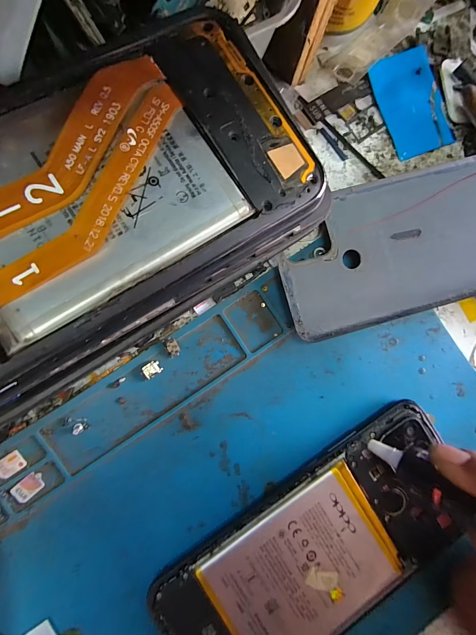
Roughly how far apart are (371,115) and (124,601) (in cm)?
28.5

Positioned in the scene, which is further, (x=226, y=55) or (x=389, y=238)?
(x=389, y=238)

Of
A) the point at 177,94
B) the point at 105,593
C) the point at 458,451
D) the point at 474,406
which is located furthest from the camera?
the point at 474,406

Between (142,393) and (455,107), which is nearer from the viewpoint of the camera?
(142,393)

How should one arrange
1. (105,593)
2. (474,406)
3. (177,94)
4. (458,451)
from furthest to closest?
1. (474,406)
2. (105,593)
3. (458,451)
4. (177,94)

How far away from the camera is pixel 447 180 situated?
153mm

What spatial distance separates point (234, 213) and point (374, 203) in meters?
0.102

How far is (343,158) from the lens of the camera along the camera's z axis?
163mm

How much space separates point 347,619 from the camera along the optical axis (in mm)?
135

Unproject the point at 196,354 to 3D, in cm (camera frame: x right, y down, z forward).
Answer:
(-2.1, 1.9, 14.5)

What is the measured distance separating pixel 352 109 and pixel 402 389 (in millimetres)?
163

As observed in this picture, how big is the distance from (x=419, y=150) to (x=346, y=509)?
20.3cm

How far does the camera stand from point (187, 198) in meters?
0.085

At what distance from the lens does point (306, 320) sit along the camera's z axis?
0.146 m

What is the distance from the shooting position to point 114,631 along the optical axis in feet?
0.431

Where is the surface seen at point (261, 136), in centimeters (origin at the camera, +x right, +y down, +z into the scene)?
(0.7, -5.8, 9.0)

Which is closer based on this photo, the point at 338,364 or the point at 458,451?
the point at 458,451

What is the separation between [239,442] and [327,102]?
193 millimetres

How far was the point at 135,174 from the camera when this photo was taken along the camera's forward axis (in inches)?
3.19

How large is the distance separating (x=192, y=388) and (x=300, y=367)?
58 millimetres

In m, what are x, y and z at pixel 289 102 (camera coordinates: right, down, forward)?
(0.029, -0.122, 0.160)

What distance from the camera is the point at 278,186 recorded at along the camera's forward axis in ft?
0.292

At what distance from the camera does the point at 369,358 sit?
15.4 cm
